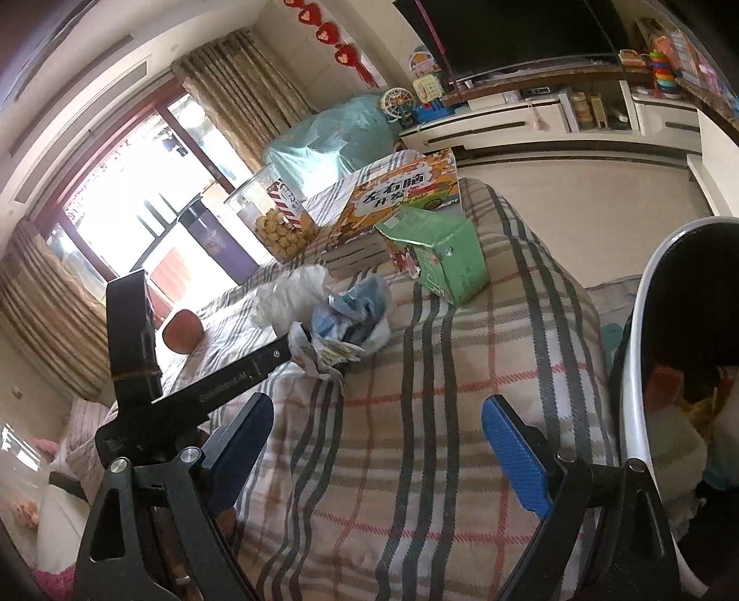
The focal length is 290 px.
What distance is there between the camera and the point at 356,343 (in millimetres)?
177

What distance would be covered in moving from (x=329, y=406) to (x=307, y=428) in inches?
0.90

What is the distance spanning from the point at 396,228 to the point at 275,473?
19.3 centimetres

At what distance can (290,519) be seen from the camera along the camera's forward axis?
13.4cm

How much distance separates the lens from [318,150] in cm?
163.5

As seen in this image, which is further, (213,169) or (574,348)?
(213,169)

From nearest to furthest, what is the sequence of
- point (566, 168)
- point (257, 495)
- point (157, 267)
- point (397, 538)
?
point (397, 538) < point (257, 495) < point (566, 168) < point (157, 267)

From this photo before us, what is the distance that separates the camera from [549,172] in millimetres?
1057

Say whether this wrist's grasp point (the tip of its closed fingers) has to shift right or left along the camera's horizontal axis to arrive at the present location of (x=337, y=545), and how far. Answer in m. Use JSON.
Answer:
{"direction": "left", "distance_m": 0.019}

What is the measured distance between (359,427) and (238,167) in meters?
2.59

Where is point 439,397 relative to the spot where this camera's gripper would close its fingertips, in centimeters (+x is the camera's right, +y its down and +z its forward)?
(3.3, 0.5, 1.1)

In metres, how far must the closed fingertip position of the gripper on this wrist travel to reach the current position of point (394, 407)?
0.03

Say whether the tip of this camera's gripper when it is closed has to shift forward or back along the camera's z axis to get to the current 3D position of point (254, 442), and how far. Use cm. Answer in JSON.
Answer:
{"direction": "back", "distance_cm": 4.2}

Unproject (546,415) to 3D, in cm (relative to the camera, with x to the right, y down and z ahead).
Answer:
(7.1, 4.0, 9.6)

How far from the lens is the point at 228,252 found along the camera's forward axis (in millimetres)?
485

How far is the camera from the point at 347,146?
1547 mm

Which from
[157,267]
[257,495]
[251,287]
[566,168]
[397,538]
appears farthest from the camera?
[157,267]

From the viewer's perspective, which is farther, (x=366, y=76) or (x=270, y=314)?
(x=366, y=76)

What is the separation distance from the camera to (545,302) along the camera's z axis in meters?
0.13

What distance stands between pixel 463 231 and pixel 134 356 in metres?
0.20

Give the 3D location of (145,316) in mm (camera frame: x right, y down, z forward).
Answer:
(-127, 0, 120)

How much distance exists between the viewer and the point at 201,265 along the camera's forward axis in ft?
9.46

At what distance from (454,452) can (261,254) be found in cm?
58.1

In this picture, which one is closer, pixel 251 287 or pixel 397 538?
pixel 397 538

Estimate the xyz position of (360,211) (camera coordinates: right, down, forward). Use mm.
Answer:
(-17, -127, 323)

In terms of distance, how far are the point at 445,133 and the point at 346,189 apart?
1331 mm

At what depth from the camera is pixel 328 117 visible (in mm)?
1735
